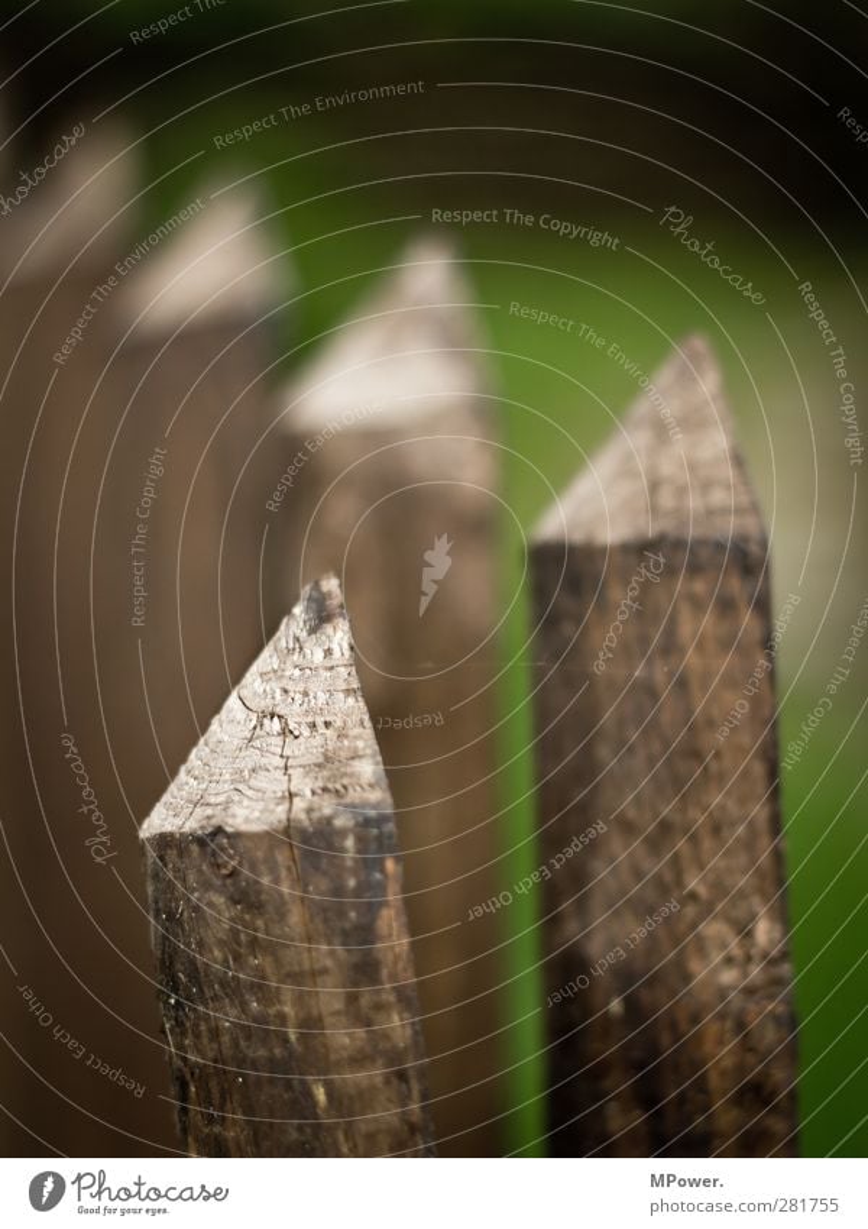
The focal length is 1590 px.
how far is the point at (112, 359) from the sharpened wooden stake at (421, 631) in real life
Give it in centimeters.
~14 cm
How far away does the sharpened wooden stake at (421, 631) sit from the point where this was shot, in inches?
~21 in
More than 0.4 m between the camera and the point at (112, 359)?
yep
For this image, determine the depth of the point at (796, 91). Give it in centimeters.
~54 cm
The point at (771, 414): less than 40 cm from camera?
nope
